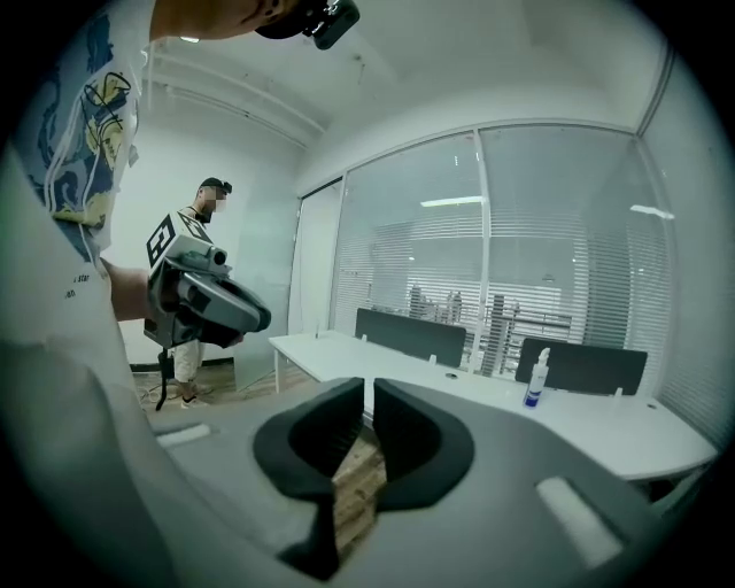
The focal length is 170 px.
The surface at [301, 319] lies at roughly 6.5 feet from the camera.
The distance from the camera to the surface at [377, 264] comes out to 4.2 feet.
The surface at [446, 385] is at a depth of 2.3 feet.
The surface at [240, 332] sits 0.5 feet from the camera.
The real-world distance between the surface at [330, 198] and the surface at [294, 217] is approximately 2.6 feet.
